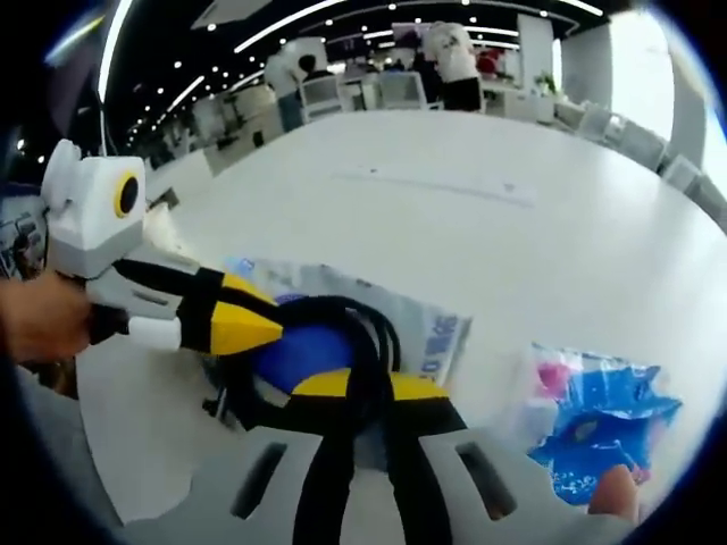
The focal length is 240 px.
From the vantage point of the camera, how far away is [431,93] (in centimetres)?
183.2

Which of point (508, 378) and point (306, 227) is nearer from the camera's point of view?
point (508, 378)

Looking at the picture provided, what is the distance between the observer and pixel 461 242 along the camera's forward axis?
208 mm

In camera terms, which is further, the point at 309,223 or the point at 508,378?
the point at 309,223

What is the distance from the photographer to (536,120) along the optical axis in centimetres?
183.5

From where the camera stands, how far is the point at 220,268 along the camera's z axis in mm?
239

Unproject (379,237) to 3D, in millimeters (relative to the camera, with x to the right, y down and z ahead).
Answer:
(10, -29, 230)

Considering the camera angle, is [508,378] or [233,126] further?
[233,126]

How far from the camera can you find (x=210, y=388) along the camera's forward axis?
13.8 cm

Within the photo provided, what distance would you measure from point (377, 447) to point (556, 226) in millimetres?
266

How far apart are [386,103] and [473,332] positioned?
8.355 feet

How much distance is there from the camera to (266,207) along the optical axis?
32.4 centimetres

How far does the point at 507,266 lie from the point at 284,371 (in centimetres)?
18.8

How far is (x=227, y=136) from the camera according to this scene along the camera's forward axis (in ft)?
12.57

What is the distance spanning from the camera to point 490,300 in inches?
6.34

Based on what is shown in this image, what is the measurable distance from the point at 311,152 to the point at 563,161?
0.54 meters

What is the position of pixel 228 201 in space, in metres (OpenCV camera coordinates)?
(-0.259, -0.122, 0.380)

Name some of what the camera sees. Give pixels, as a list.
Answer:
- clear plastic bag (376, 301)
